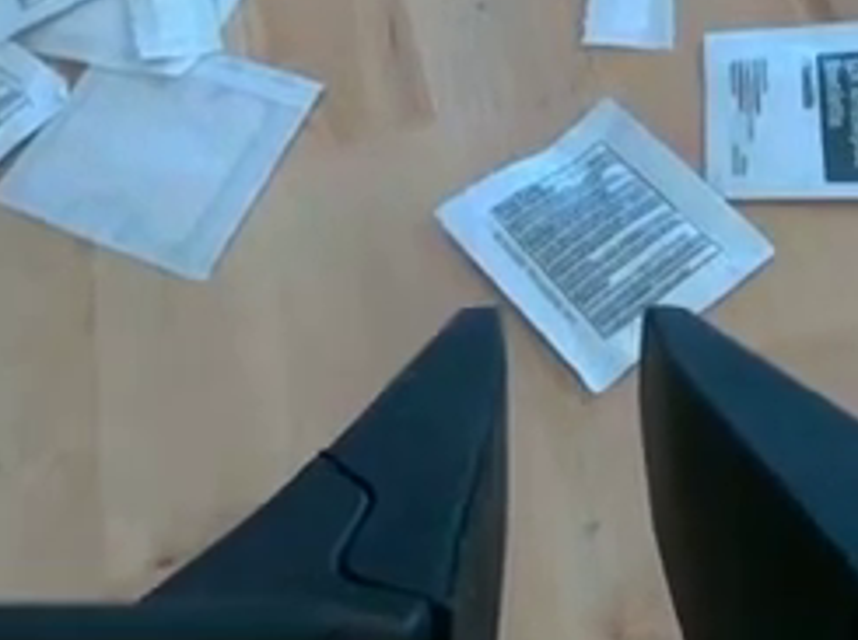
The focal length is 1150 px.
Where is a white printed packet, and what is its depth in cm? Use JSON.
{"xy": [600, 232], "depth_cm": 25.6}
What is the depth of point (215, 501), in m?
0.233
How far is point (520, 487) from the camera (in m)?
0.227
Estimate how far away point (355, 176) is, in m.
0.274
